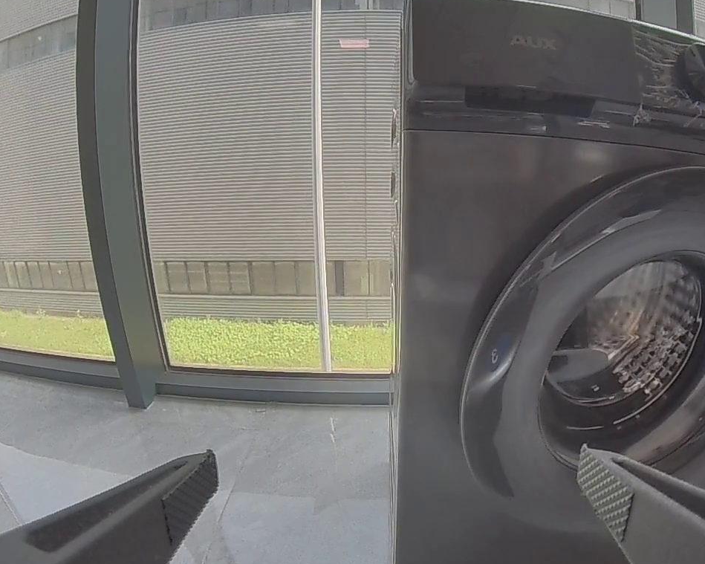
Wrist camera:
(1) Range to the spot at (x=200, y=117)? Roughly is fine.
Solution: Approx. 37 inches.
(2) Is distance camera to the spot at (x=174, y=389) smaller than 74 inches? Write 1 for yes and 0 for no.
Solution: 1
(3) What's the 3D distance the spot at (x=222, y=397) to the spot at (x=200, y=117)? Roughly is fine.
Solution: Approx. 31 inches.
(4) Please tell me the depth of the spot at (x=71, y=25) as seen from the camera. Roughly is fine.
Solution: Approx. 33 inches.
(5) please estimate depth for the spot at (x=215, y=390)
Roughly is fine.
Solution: Approx. 44 inches.
